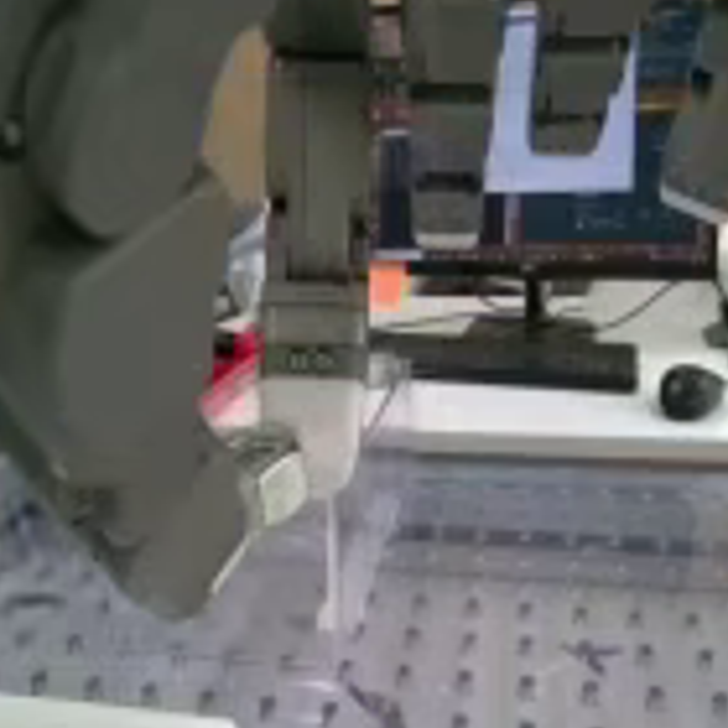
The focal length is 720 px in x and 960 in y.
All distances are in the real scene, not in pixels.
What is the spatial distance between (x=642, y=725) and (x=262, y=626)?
152 mm

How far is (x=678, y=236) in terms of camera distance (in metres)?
1.000

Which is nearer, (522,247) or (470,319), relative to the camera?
(522,247)

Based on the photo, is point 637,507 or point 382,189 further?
point 382,189

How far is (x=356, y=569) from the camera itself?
1.031ft

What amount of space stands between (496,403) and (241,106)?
2299mm

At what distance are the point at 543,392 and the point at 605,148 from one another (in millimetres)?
343

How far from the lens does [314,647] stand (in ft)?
0.950

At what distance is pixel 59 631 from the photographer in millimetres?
318

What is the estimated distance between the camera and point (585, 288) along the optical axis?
1361 millimetres

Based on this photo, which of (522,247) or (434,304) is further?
(434,304)

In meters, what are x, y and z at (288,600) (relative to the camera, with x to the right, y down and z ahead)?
(-0.031, 0.074, 0.294)

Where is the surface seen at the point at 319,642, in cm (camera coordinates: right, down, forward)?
(-1.8, 8.6, 29.0)

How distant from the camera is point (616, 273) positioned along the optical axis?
40.62 inches

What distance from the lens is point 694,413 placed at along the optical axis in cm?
75.1

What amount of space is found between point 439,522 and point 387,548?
3.9 cm

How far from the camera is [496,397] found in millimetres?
856

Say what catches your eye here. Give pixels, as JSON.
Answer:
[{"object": "larger nut", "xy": [278, 475]}]
